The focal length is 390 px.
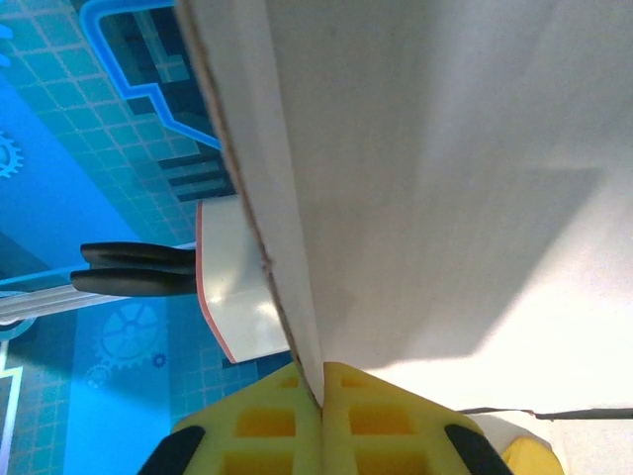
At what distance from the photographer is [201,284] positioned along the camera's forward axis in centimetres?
30.4

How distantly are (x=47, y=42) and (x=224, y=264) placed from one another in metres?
0.325

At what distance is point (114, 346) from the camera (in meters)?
0.782

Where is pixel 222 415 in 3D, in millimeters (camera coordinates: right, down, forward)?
(-17, 30, 67)

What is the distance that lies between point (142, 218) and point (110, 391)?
34.7 centimetres

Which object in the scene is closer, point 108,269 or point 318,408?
point 318,408

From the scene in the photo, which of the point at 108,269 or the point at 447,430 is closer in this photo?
the point at 447,430

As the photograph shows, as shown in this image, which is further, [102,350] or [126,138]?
[102,350]

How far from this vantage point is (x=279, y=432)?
72 mm

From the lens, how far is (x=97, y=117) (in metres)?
0.495

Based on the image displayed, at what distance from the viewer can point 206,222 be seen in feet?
1.115

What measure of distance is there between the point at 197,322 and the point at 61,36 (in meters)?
0.555

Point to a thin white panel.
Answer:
(445,178)

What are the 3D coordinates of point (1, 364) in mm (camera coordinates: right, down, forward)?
(-632, 246, 766)

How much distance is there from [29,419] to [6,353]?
0.495 feet

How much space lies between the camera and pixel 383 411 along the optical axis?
0.233ft

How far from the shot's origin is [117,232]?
27.79 inches

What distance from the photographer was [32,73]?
0.431 m
